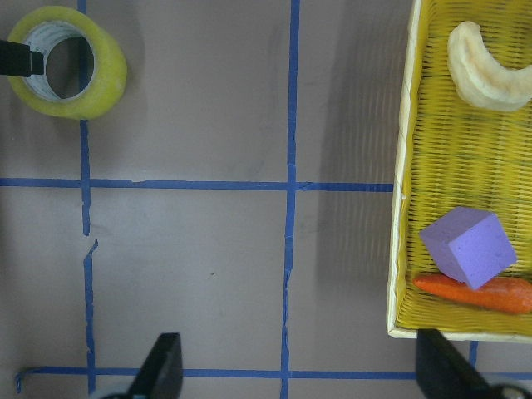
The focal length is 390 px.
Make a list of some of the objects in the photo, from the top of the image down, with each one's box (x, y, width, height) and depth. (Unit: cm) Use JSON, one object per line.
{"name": "yellow wicker basket", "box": [387, 0, 145, 342], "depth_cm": 44.7}
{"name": "peeled banana", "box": [447, 21, 85, 90], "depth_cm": 39.5}
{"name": "purple cube", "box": [420, 207, 97, 82], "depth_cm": 39.1}
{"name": "orange carrot", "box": [413, 274, 119, 40], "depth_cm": 43.3}

